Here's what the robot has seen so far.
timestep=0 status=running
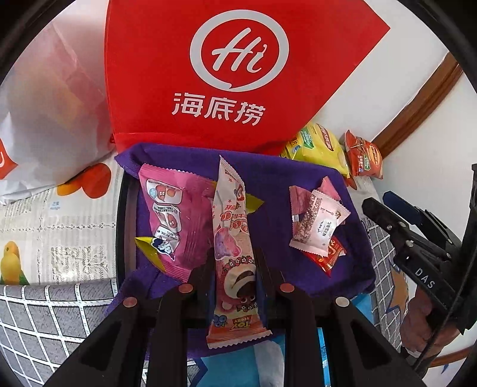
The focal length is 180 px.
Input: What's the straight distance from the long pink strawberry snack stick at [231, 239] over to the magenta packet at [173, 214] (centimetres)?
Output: ~4.8 cm
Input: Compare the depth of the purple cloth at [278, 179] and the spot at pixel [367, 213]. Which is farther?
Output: the purple cloth at [278, 179]
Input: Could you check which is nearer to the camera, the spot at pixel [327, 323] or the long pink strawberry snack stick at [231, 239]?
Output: the spot at pixel [327, 323]
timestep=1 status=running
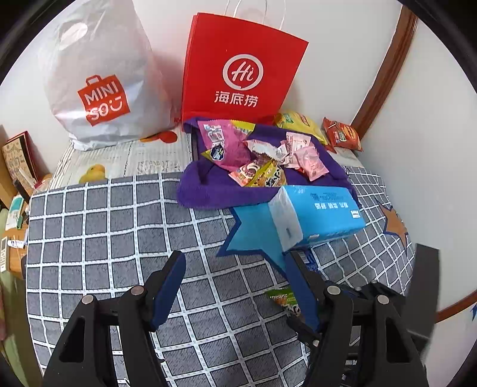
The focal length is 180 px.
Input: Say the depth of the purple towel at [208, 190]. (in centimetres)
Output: ~24.7 cm
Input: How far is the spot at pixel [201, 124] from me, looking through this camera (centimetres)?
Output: ~29.1 cm
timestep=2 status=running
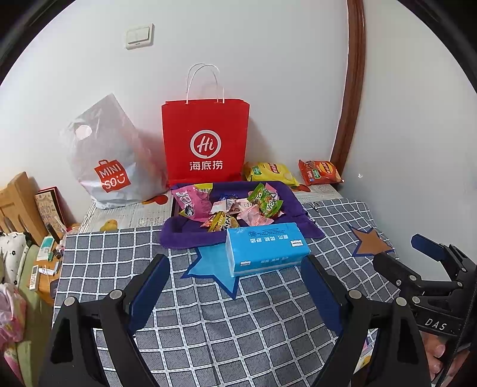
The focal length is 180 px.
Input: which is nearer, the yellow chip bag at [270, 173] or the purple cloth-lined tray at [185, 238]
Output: the purple cloth-lined tray
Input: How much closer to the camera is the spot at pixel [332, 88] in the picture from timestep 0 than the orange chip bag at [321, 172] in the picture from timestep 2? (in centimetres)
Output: 51.9 cm
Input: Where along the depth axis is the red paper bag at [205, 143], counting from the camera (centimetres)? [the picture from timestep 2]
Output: ~47.5 cm
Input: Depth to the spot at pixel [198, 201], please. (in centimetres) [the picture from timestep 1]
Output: ~25.5 cm
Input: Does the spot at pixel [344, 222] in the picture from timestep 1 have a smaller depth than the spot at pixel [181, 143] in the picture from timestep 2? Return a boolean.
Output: true
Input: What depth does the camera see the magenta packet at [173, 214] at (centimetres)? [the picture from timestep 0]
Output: ~12.5 cm
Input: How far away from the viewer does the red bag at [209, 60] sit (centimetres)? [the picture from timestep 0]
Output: ~11.4 cm
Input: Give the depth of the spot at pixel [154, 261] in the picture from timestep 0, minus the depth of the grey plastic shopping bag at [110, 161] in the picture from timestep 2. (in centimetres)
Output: -23.4 cm
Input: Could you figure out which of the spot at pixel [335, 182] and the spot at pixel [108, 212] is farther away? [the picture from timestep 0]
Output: the spot at pixel [335, 182]
